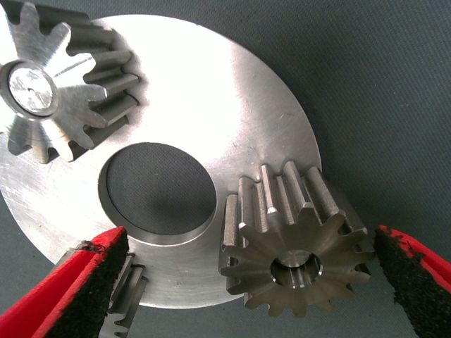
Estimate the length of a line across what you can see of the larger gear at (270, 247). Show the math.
True size ≈ 4.6 cm
Endpoints: (220, 273), (350, 208)
Size in the image = √((350 − 220)² + (273 − 208)²) = 145 px
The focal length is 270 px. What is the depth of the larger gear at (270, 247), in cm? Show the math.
Distance from the camera = focal length × true size ÷ size in the image = 270 × 4.6 ÷ 145 = 8.6 cm
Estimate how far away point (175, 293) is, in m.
0.14
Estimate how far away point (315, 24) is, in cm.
8.7
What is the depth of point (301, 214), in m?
0.08
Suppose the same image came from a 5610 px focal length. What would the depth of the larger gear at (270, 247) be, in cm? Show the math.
Distance from the camera = focal length × true size ÷ size in the image = 5610 × 4.6 ÷ 145 = 178.0 cm
